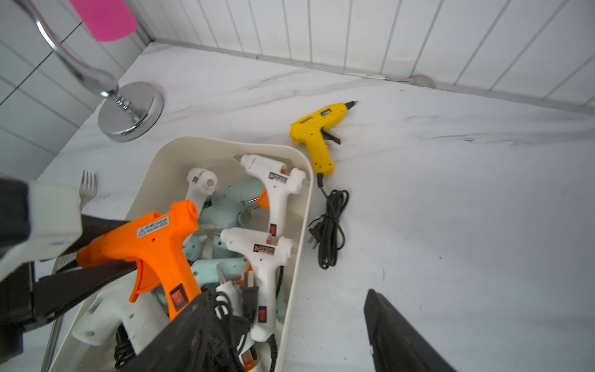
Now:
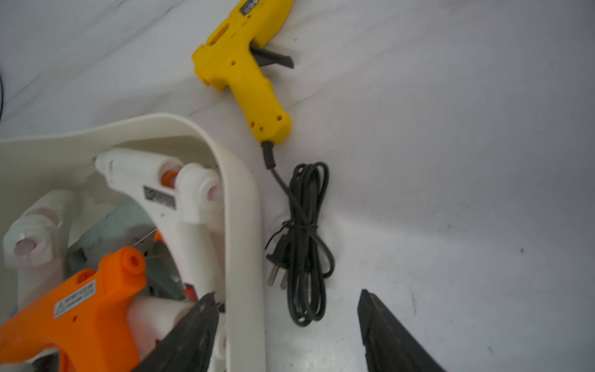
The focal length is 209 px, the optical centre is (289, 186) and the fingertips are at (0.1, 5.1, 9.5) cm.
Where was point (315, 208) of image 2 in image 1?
[339, 212]
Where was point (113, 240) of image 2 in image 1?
[232, 198]
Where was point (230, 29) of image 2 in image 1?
[313, 119]
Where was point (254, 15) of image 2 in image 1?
[327, 117]
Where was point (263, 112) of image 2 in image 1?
[323, 159]
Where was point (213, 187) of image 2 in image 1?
[304, 179]
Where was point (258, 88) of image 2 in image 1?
[322, 148]
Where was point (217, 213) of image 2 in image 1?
[301, 192]
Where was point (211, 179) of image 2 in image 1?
[304, 176]
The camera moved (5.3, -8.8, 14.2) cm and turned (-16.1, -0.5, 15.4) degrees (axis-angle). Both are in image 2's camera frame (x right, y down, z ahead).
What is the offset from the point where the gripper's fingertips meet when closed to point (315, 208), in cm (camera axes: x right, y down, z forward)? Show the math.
Same point in image 1: (339, 212)
Lens distortion: small
With the camera's turn undone = (339, 212) rotated by (16.1, 0.5, -15.4) degrees = (339, 139)
Shift in y = 139 - 208 = -69 px
Pixels from centre = 139 - 186 = -47 px
Depth = (focal length · move down - pixels from centre · move ahead) / shift = (209 · (-8.8) - (-47) · 14.2) / (-69) = (-1839.2 - (-667.4)) / (-69) = -1171.8 / (-69) = 17.0 cm
Right of the camera = (x - centre x) · depth / focal length = (315 - 289) · 17.0 / 209 = 2.1 cm
Down from the camera = (y - centre y) · depth / focal length = (208 - 186) · 17.0 / 209 = 1.8 cm
From the fingertips = (right, down, depth) - fingertips = (2.1, 1.8, 17.0) - (0.1, 5.1, 9.5) = (2.0, -3.3, 7.5) cm
Would the fingertips close on that exact spot? no
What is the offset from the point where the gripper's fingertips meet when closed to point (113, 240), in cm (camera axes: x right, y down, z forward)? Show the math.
Same point in image 1: (232, 198)
Lens distortion: small
With the camera's turn undone = (232, 198) rotated by (16.1, 0.5, -15.4) degrees = (231, 154)
Shift in x = 231 - 113 = 118 px
Pixels from centre = 231 - 289 = -58 px
Depth = (focal length · move right - pixels from centre · move ahead) / shift = (209 · 5.3 - (-58) · 14.2) / 118 = (1107.7 - (-823.6)) / 118 = 1931.3 / 118 = 16.4 cm
Right of the camera ≈ -13.8 cm
Down from the camera ≈ 4.0 cm
From the fingertips = (right, down, depth) - fingertips = (-13.8, 4.0, 16.4) - (0.1, 5.1, 9.5) = (-13.9, -1.1, 6.9) cm
Would the fingertips close on that exact spot? no
